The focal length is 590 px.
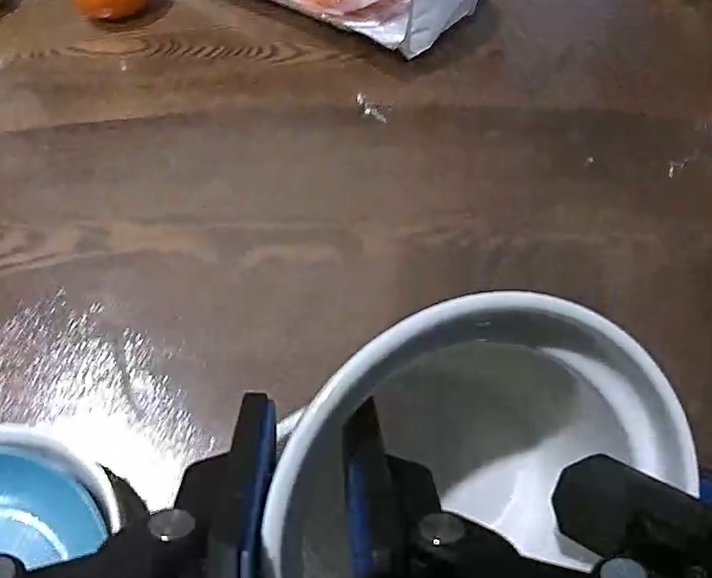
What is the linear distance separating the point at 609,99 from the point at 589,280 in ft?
0.511

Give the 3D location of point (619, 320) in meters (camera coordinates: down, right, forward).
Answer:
(0.016, 0.133, 0.275)

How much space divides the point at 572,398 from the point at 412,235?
182 mm

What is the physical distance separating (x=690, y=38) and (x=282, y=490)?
0.520 metres

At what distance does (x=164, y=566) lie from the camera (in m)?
0.071

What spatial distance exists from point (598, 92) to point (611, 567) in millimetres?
365

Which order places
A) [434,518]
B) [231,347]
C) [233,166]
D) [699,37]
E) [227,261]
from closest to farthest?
[434,518], [231,347], [227,261], [233,166], [699,37]

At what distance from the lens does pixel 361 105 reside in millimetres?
330

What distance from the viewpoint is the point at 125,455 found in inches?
8.67

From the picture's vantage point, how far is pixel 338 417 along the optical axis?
0.318 feet

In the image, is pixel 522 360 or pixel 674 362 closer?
pixel 522 360

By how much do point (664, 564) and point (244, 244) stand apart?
0.231m

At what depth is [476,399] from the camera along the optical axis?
0.126 meters

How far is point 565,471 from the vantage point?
0.111 metres

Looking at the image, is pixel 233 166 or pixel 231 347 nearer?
pixel 231 347

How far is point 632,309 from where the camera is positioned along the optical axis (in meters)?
0.279

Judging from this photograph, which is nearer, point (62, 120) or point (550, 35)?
point (62, 120)

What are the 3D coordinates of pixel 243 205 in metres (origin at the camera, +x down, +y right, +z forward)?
(-0.042, -0.056, 0.287)

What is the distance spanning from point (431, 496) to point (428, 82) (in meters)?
0.304

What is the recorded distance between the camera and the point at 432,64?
14.02 inches

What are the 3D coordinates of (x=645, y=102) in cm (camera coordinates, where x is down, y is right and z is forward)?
(-12.9, 20.6, 36.4)

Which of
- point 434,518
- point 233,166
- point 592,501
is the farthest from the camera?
point 233,166

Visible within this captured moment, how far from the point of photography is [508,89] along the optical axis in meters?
0.352
